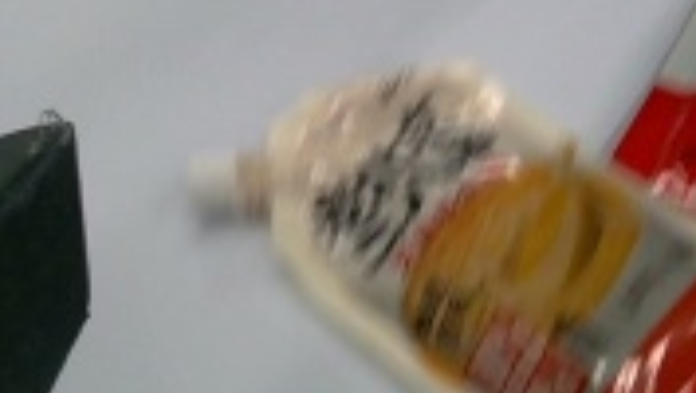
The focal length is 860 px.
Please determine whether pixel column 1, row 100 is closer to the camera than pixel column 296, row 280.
No
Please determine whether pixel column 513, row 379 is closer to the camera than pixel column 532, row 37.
Yes
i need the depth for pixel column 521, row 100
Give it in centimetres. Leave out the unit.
29.6
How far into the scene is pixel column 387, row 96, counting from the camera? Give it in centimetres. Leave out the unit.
28.8
